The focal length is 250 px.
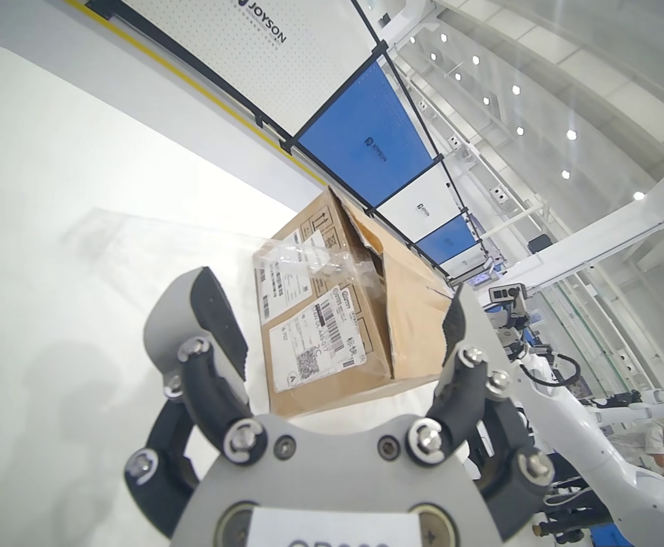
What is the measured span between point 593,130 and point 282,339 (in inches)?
250.56

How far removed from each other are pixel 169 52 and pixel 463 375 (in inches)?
97.01

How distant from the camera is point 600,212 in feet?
14.45

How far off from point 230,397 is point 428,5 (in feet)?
23.51

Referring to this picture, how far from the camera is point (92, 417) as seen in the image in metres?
0.17

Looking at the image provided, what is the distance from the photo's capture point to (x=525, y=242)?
5.48 m

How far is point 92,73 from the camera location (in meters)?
1.03

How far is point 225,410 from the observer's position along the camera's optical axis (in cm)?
6.7

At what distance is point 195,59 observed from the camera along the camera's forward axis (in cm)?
163.1

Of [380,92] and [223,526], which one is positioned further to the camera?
[380,92]

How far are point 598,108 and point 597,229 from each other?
2046mm

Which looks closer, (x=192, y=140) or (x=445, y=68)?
(x=192, y=140)

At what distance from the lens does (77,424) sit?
0.16m

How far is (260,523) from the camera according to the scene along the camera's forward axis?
44 millimetres

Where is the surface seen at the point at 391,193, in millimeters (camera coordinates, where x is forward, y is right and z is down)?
(3233, 685, -1045)

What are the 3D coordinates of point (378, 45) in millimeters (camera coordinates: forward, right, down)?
(1830, 299, -1767)

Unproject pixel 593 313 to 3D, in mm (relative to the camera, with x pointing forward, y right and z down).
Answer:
(5045, 5531, 875)

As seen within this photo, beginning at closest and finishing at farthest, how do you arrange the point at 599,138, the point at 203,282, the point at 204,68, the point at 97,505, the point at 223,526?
1. the point at 223,526
2. the point at 203,282
3. the point at 97,505
4. the point at 204,68
5. the point at 599,138

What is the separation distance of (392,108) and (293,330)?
8.610 feet

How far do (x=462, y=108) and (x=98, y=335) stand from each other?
743.9 centimetres

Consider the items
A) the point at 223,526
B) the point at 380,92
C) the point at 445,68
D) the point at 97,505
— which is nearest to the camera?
the point at 223,526

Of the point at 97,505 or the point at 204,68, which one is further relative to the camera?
the point at 204,68

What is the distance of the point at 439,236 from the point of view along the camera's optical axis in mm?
4193
